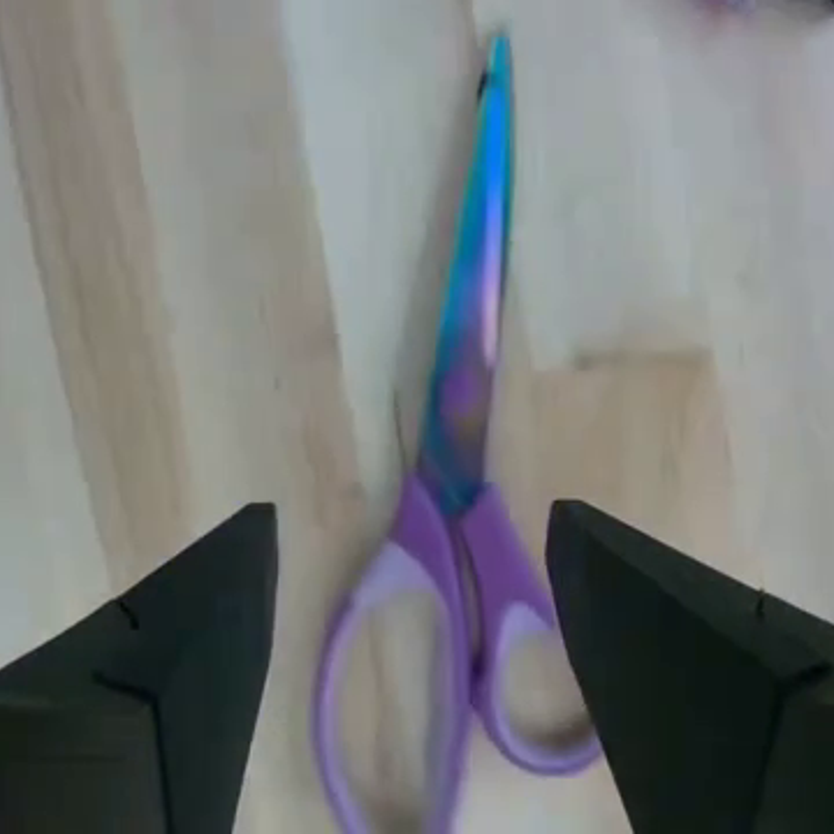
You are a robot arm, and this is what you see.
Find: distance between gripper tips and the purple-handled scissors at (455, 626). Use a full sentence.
Measured at the fingertips, my distance to the purple-handled scissors at (455, 626) is 0.084 m.
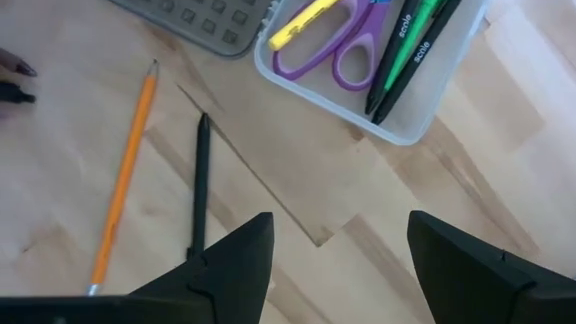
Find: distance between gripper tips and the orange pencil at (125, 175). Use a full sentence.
Measured at the fingertips, my distance to the orange pencil at (125, 175) is 0.207 m.
